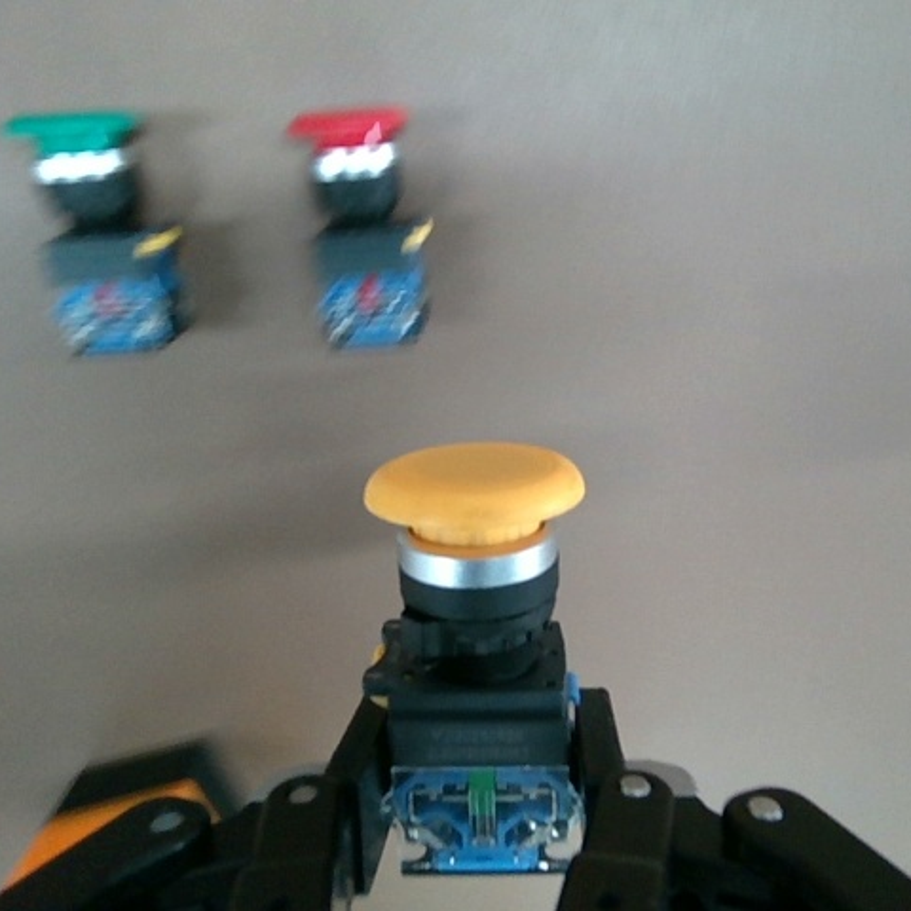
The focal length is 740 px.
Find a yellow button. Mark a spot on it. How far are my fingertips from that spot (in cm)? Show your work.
Where the fingertips would meet: pixel (485, 725), depth ≈ 16.4 cm
Yellow button: pixel (464, 494), depth ≈ 12.5 cm
Ahead = object depth − fingertip depth = 12.5 − 16.4 = -3.9 cm
Right of the fingertips ≈ -0.1 cm
Down from the fingertips ≈ -5.4 cm
Distance = √(ahead² + right² + down²) = √((-3.9)² + (-0.1)² + (-5.4)²) = 6.7 cm
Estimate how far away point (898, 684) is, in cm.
38.5
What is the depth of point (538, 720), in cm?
13.1
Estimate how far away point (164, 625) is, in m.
0.340
